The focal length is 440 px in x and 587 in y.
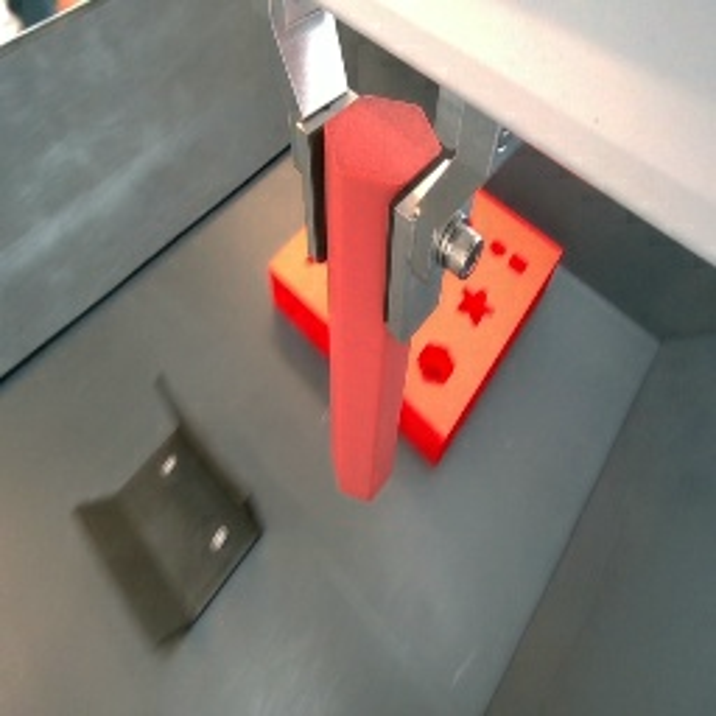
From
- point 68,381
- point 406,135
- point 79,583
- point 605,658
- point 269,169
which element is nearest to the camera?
point 406,135

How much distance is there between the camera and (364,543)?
1.296ft

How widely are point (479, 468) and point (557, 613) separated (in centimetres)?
11.3

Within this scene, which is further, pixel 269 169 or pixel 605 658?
pixel 269 169

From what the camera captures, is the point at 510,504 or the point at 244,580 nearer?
the point at 244,580

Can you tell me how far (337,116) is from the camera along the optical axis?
0.127 meters

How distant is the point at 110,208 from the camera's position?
0.501m

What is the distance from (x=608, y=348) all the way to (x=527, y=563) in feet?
0.722

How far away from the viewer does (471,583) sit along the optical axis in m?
0.382

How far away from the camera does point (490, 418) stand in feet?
1.475

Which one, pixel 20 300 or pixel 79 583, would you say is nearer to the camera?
pixel 79 583

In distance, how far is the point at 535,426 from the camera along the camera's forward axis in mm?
446

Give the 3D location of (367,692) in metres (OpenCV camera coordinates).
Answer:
(0.014, 0.201, 0.347)

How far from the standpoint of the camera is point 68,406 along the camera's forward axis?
44.5cm

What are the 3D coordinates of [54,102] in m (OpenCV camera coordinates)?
(-0.323, -0.210, 0.473)

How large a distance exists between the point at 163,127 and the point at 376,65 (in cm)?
28.6

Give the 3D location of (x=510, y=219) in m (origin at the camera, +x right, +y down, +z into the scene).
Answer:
(0.184, -0.119, 0.498)

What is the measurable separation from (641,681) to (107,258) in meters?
0.575

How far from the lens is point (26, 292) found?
0.462m

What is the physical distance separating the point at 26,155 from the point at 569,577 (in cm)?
61.9

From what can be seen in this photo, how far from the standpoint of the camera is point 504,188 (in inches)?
21.38

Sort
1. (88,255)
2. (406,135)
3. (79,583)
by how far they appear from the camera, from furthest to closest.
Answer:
(88,255), (79,583), (406,135)
